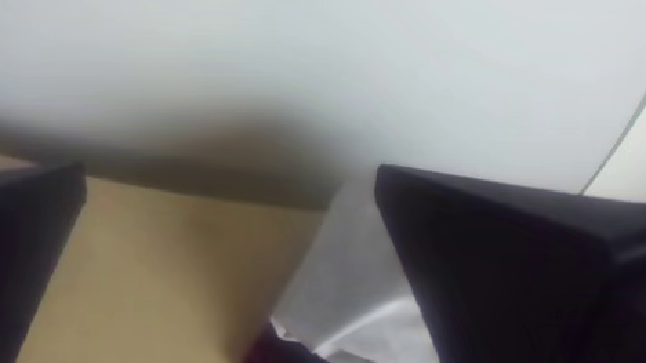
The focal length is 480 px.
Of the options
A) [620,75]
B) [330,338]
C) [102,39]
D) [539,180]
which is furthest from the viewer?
[539,180]

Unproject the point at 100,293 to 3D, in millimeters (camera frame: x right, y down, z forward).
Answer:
(-196, 113, 398)

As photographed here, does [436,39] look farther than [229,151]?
No

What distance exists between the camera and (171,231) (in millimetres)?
465

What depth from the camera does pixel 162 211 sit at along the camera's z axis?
477 millimetres

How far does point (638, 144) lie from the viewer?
0.692 meters

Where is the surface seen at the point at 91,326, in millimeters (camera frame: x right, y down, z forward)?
(-194, 140, 375)

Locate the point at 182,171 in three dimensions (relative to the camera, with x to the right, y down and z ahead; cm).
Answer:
(-19.5, -1.0, 64.9)

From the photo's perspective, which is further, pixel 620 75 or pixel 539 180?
pixel 539 180

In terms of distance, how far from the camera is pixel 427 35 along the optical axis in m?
0.508

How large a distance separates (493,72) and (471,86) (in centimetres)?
3.3

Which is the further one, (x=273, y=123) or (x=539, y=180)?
(x=539, y=180)

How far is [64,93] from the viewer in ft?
1.755

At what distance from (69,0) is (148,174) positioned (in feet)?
0.936

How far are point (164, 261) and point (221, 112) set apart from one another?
21.4cm

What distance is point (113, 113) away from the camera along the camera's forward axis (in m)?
0.564

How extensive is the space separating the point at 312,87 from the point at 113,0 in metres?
0.249

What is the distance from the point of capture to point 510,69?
553 mm

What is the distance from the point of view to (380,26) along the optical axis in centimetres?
49.6

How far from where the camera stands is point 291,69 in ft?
1.738

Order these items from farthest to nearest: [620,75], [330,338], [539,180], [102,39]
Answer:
[539,180] → [620,75] → [102,39] → [330,338]

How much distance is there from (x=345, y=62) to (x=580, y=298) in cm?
49.6

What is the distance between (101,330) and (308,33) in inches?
14.46
